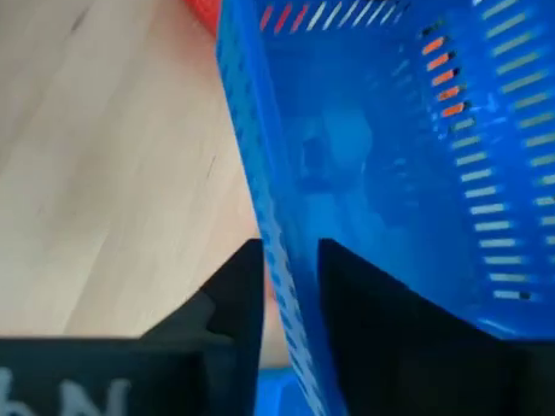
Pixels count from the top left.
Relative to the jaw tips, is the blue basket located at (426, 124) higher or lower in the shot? higher
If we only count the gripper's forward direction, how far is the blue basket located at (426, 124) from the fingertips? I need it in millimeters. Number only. 103
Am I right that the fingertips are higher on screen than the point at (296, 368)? yes
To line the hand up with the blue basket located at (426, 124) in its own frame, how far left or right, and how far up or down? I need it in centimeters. right by 8.3, up by 2.1
